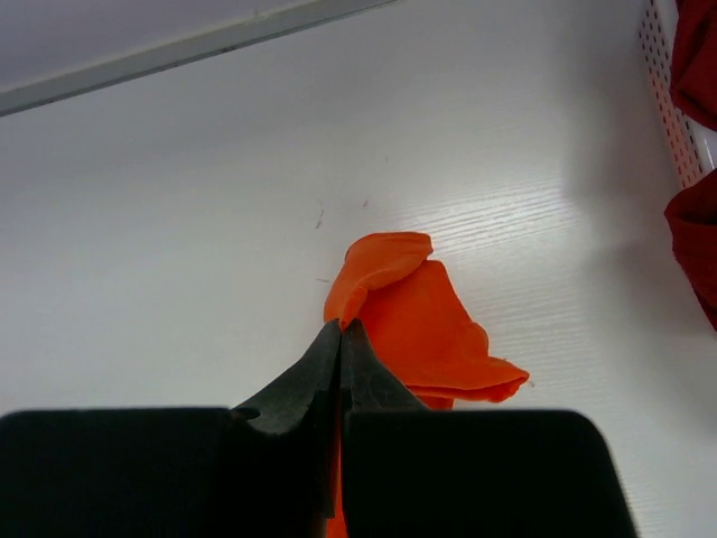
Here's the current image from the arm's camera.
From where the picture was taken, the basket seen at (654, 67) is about 13.3 inches away.
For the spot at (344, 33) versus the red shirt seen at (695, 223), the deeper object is the spot at (344, 33).
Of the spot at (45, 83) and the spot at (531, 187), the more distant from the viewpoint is the spot at (45, 83).
